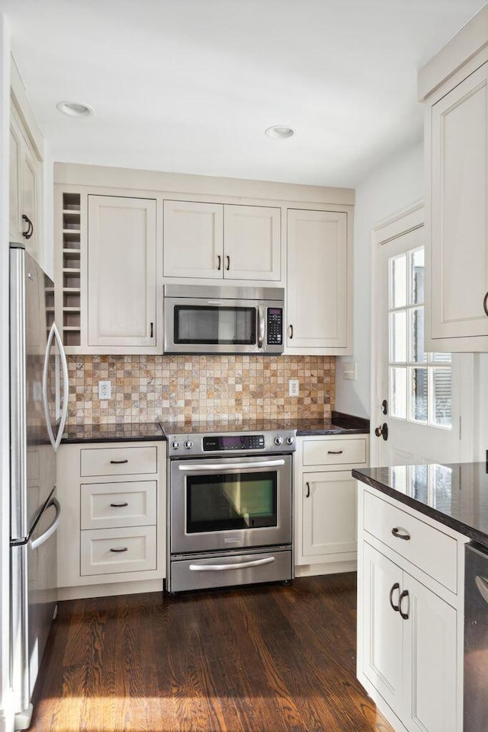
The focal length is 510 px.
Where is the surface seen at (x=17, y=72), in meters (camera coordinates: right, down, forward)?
(-0.89, -1.15, 2.01)

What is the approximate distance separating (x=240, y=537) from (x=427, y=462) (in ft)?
3.74

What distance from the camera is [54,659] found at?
88.7 inches

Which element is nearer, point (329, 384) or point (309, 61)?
point (309, 61)

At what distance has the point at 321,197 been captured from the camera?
11.1ft

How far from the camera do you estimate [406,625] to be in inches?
63.9

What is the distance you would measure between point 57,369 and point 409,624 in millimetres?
1912

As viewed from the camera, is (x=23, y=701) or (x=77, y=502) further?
(x=77, y=502)

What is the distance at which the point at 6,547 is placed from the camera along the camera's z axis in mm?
1771

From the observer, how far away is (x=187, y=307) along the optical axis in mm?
3102

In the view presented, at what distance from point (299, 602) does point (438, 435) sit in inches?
47.3

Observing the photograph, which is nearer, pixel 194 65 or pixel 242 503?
pixel 194 65

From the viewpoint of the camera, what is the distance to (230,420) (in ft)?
11.5

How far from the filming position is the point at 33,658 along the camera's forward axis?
1.93 meters

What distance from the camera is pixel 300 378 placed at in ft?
12.1

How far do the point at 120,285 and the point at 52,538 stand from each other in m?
1.47

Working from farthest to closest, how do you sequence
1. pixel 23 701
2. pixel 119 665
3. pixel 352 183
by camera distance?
pixel 352 183 → pixel 119 665 → pixel 23 701

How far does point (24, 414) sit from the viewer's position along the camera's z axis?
1.80 metres

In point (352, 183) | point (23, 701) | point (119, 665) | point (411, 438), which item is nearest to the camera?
point (23, 701)

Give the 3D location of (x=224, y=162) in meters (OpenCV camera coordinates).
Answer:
(-0.11, -1.18, 2.96)

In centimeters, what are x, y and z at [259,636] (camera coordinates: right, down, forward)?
(7, 129, 243)

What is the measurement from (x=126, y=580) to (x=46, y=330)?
1494 millimetres

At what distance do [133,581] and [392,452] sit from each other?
165cm
